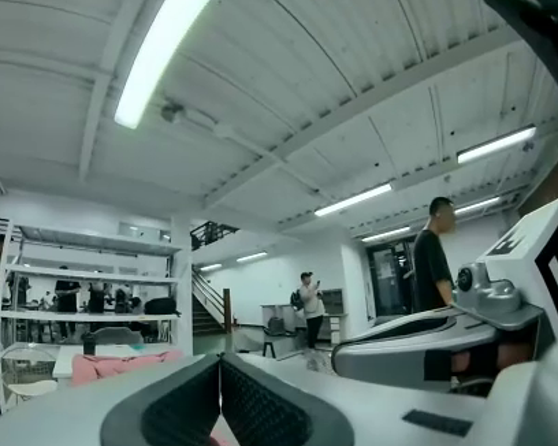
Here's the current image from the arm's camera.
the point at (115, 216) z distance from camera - 2.627 m
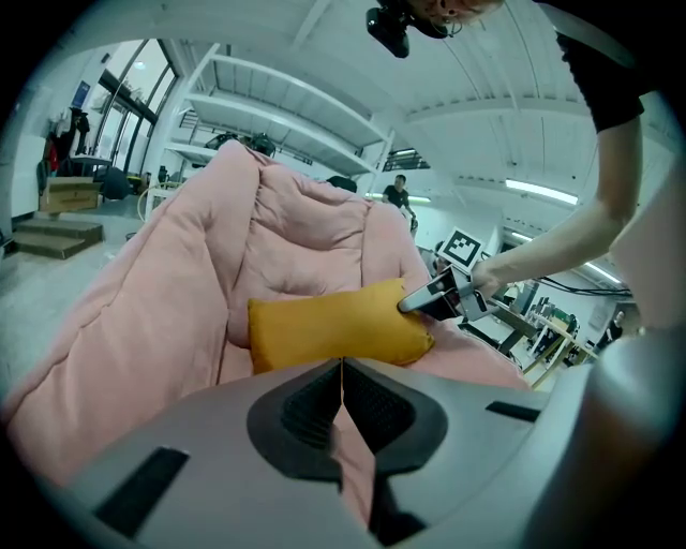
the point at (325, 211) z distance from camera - 0.448 m
